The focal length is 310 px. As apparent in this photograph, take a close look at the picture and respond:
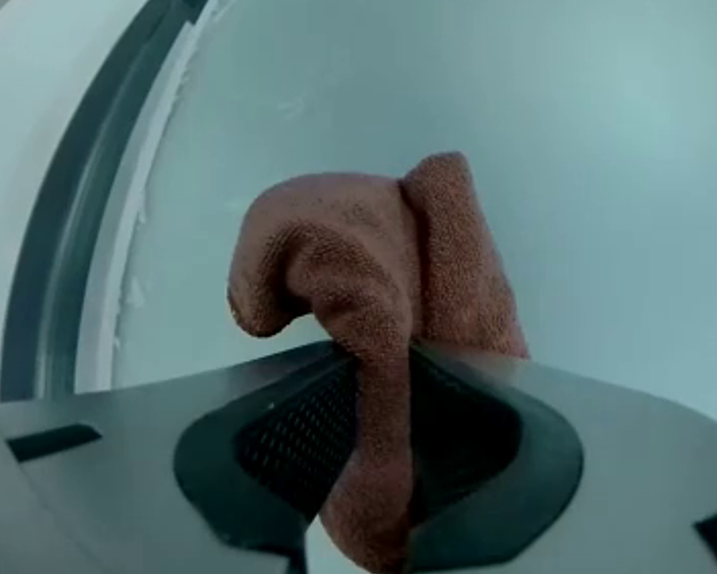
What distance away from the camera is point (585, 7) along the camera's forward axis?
0.319 ft

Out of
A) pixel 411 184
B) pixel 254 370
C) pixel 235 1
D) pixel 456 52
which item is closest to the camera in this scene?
pixel 254 370

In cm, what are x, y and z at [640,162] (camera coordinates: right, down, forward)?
(11.5, -4.3, 8.8)

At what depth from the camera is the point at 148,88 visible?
62.1 cm

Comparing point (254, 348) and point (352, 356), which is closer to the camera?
point (352, 356)

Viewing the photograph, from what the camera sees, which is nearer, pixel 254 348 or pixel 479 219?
pixel 479 219

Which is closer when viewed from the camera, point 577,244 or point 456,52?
point 577,244

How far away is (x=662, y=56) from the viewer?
0.078m

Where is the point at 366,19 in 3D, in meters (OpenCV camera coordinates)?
(0.002, -0.204, 0.179)

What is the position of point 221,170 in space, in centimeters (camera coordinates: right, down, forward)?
(-11.3, -8.8, 22.7)

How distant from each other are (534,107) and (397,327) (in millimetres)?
118

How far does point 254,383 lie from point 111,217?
2.326ft

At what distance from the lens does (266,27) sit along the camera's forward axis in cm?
25.6

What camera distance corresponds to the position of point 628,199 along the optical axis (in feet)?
0.300

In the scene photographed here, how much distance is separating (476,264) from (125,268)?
333 mm

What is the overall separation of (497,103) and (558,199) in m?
0.059

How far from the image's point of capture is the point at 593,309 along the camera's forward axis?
9.7cm

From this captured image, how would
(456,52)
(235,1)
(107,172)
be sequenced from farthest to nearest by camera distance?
1. (107,172)
2. (235,1)
3. (456,52)

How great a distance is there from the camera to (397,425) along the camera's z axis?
0.111m

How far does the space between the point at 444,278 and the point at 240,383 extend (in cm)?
7.3

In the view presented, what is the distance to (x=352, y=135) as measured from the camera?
16.4 cm

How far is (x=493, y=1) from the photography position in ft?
0.415

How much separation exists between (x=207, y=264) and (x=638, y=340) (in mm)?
241
